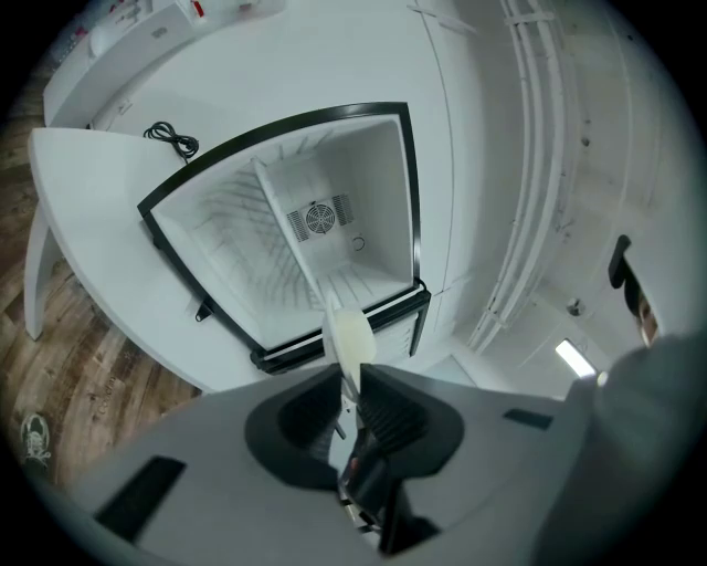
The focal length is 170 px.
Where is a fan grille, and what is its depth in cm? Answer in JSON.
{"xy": [320, 219], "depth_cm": 44.0}
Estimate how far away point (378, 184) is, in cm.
34.4
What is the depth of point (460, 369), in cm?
221.0
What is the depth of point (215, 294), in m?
0.257
